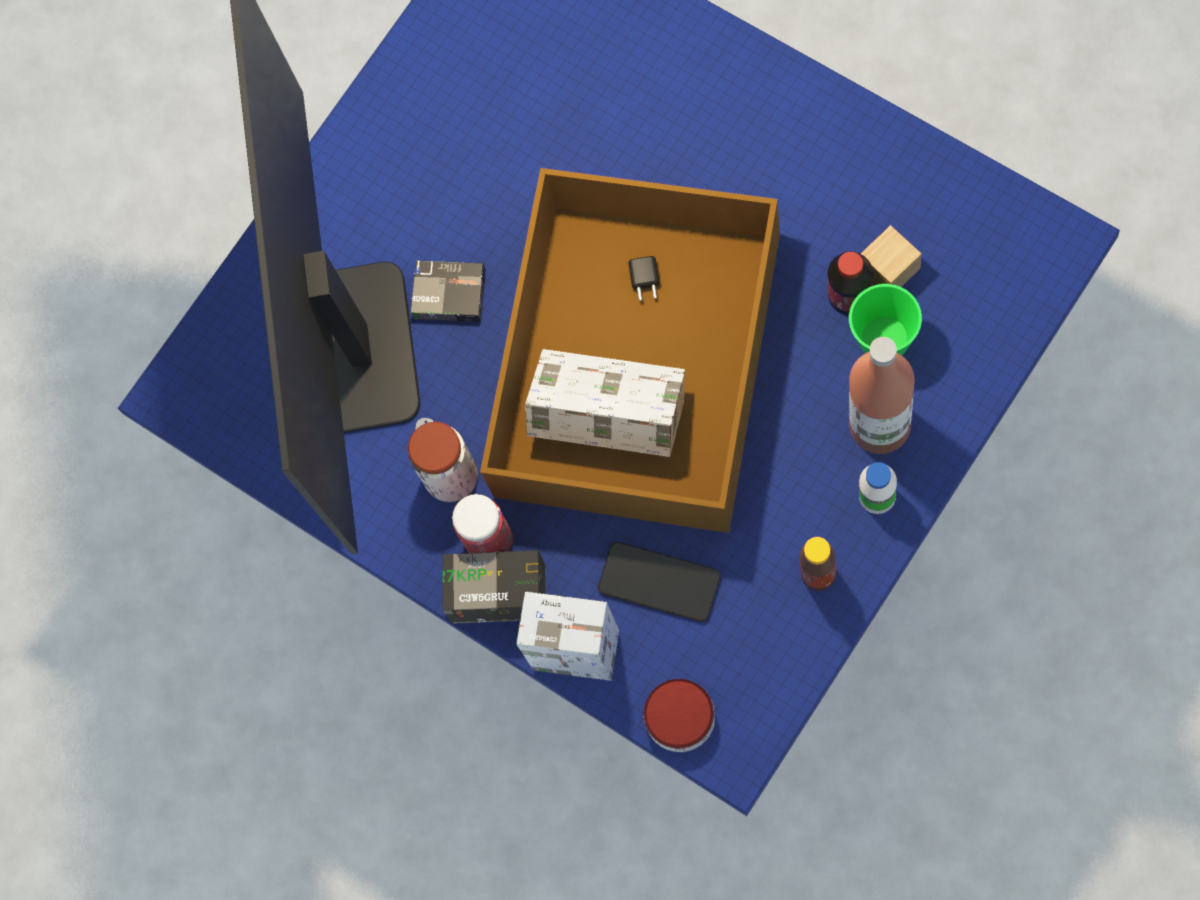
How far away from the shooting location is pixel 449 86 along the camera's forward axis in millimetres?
3254

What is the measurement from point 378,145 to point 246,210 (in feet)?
2.402

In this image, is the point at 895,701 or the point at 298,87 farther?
the point at 895,701

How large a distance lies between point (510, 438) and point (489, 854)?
784 millimetres

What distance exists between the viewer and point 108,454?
12.565ft

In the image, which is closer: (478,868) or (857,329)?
(857,329)

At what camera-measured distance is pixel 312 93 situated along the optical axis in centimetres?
396.5

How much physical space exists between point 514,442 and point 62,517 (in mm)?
1015

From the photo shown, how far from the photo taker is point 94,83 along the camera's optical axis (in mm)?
4009

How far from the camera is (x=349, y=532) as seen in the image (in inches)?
114.65

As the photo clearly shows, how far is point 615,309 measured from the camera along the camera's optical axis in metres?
3.142

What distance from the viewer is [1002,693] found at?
3591mm

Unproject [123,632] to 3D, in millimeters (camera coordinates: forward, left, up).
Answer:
(3748, 727, -278)

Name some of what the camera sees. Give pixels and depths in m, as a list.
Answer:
- jar (442, 461): 2.966 m
- cube (892, 258): 3.071 m

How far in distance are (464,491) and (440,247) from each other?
0.340m

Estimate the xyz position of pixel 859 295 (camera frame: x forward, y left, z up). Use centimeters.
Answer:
(303.3, -32.0, 19.1)

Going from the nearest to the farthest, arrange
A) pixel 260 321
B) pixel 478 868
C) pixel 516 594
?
pixel 516 594 < pixel 260 321 < pixel 478 868

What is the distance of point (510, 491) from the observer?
304.6 centimetres
